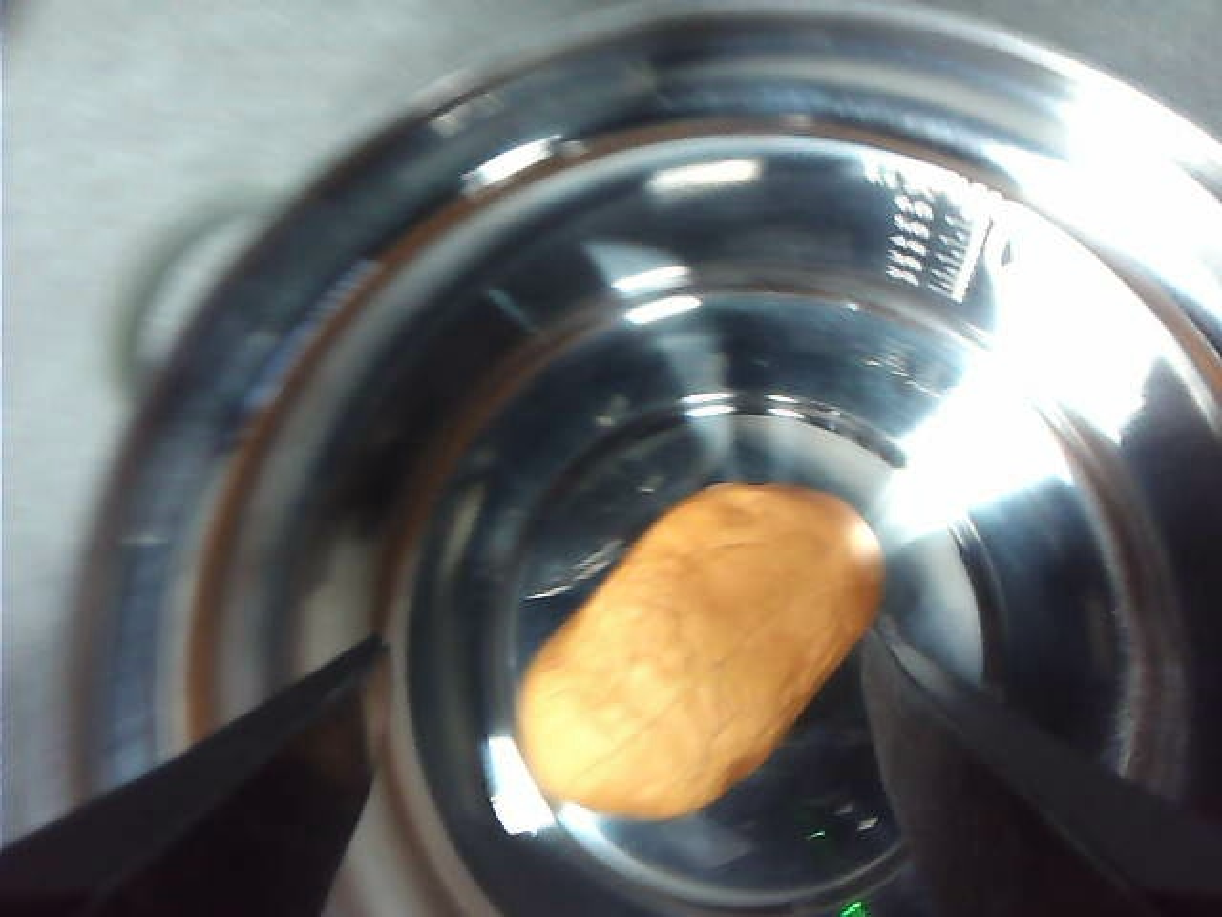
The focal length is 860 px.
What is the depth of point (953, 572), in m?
0.218
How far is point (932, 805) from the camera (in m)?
0.104
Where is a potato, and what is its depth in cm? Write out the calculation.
Pixel: (663, 692)
Edges: (565, 800), (838, 498)
Span in pixels = sqrt((838 - 565)^2 + (800 - 498)^2) = 407 px
Real span: about 8.4 cm
Depth = focal length * real span / span in pixels = 860 * 8.4 / 407 = 17.7 cm
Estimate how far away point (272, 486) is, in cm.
19.8
